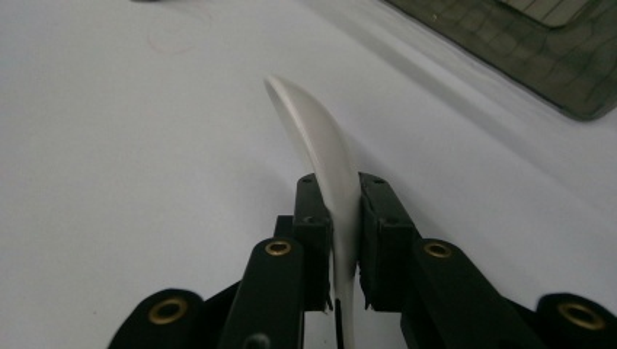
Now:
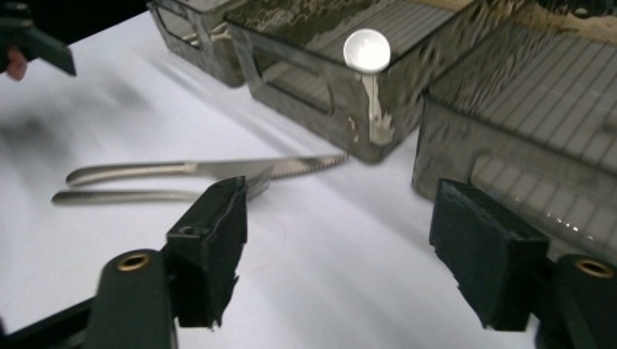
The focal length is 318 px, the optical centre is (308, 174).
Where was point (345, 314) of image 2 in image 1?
[262, 89]
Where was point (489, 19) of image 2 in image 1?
out of view
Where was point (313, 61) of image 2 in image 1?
out of view
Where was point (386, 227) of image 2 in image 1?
[317, 15]
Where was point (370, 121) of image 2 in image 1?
out of view
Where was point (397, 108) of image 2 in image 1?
out of view
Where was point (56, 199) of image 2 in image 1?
out of view
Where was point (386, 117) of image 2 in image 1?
out of view
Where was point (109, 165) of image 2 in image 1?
out of view
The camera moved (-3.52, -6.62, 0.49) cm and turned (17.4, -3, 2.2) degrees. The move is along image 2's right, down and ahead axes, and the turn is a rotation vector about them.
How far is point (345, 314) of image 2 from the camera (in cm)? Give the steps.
Match in image 1: (262, 89)
Lens distortion: small
Without the rotation = (262, 89) rotated by (-17.4, 3, -2.2) degrees = (279, 189)
Parallax in y = 189 − 314 = -125 px
Pixels from centre = 189 − 174 = 15 px
Depth = (focal length × move down − pixels from centre × move ahead) ÷ parallax = (318 × (-6.62) − 15 × 0.49) ÷ (-125) = (-2105.16 − 7.35) ÷ (-125) = -2112.51 ÷ (-125) = 16.9 cm
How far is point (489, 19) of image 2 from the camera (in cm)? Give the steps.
Match in image 1: out of view, so can't triangulate
Depth ≈ 23.2 cm
